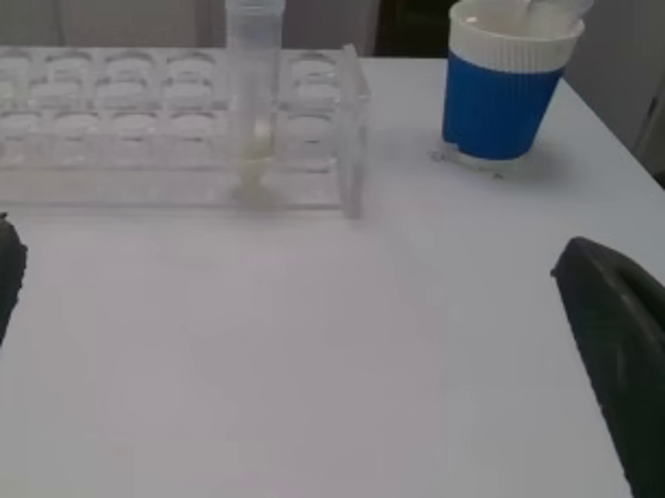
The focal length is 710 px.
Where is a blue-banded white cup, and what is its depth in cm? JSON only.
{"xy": [507, 63], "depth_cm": 40.7}
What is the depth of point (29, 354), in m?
0.32
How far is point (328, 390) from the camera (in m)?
0.31
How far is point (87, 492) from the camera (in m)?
0.27
